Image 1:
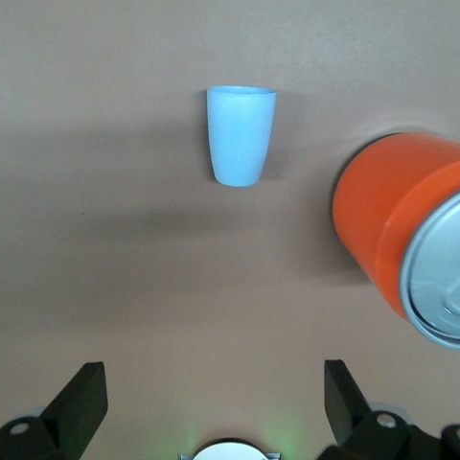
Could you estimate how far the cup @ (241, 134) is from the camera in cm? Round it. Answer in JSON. {"result_cm": 40}
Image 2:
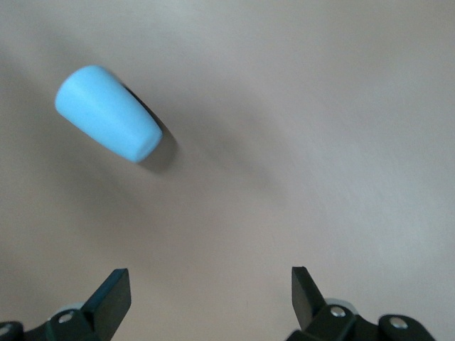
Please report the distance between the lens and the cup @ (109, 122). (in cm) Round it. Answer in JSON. {"result_cm": 30}
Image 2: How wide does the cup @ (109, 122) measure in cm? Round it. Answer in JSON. {"result_cm": 7}
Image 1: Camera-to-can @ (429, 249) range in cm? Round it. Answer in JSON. {"result_cm": 30}
